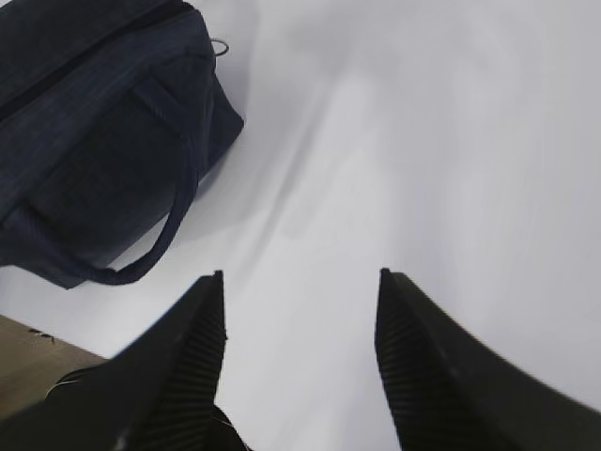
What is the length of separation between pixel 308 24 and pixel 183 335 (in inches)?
18.52

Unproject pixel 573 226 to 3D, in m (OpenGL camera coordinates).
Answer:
(0.264, -0.018, -0.453)

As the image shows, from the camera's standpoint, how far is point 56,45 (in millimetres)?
283

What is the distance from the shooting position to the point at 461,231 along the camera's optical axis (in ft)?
1.49

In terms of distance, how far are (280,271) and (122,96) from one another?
222mm

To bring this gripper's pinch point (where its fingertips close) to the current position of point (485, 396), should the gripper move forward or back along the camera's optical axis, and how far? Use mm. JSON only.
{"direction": "back", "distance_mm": 54}

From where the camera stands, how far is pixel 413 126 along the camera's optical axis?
476 mm

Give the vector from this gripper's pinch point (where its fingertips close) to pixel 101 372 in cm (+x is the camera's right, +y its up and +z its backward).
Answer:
(-3.2, -0.1, 4.5)

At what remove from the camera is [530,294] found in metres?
0.44

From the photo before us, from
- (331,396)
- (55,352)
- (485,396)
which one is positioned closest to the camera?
(485,396)

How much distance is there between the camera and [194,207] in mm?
461

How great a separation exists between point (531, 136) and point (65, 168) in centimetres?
42.6

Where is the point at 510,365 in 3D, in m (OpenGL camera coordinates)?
(0.035, -0.026, -0.078)

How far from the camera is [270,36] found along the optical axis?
499mm

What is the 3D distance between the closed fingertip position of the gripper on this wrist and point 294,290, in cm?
32.5

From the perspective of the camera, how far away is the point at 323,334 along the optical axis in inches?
17.05

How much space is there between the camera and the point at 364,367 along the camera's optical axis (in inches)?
16.78

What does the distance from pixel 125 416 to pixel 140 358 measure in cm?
1.8

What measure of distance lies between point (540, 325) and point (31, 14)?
47.8 cm

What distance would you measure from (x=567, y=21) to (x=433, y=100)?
0.571 feet

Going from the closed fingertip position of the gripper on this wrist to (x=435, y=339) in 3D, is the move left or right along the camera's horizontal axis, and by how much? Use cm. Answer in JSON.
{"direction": "right", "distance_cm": 2.6}

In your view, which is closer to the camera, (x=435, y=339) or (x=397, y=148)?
(x=435, y=339)

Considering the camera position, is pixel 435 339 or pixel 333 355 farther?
pixel 333 355

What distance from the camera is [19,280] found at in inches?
17.59

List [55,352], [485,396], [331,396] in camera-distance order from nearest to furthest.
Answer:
1. [485,396]
2. [331,396]
3. [55,352]

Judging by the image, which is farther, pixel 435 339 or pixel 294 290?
pixel 294 290

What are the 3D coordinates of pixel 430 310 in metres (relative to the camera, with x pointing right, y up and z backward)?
(0.027, -0.021, -0.096)
